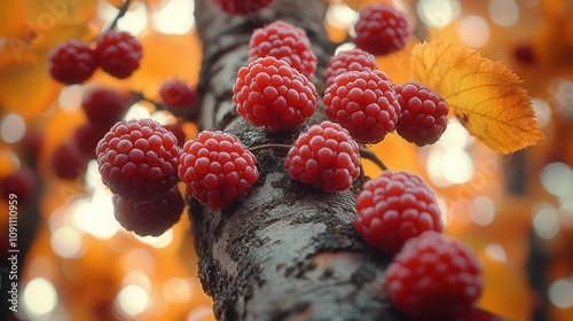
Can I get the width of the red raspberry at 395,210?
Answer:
2 centimetres.
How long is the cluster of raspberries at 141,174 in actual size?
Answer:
3 centimetres.
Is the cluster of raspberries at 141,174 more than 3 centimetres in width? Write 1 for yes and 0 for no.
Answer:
0
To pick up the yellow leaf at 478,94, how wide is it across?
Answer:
2 centimetres.
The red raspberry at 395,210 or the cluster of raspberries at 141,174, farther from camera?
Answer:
The cluster of raspberries.
